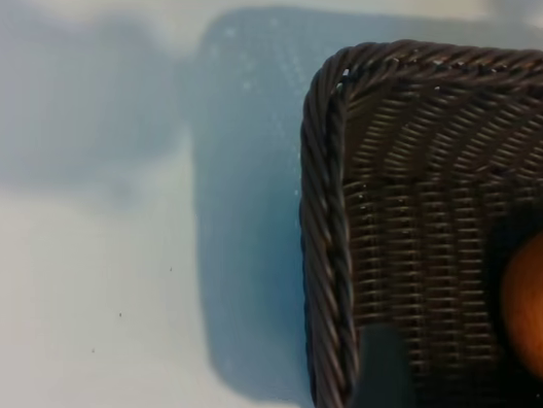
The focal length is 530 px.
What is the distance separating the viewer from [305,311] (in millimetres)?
285

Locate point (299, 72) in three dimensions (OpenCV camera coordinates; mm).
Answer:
(18, -82, 328)

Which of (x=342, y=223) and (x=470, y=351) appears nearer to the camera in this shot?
(x=342, y=223)

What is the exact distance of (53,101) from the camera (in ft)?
0.929

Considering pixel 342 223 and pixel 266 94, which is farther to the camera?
pixel 266 94

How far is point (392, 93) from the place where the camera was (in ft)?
0.785

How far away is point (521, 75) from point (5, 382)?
0.279 metres

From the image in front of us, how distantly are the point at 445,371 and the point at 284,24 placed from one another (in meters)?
0.229

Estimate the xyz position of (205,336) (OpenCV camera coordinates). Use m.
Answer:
(-0.035, 0.070, 0.290)

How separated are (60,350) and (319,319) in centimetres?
13.4

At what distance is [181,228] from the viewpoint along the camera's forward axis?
294 millimetres

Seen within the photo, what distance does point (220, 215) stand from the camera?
30.1 cm

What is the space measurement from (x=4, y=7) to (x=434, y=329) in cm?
29.1

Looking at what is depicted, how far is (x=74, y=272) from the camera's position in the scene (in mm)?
275

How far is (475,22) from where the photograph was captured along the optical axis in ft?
1.224

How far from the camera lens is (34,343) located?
26.6 cm

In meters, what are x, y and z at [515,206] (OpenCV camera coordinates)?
(0.152, 0.002, 0.326)

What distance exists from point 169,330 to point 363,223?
12.1 centimetres

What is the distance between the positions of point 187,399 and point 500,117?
0.714ft

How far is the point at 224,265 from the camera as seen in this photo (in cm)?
29.8
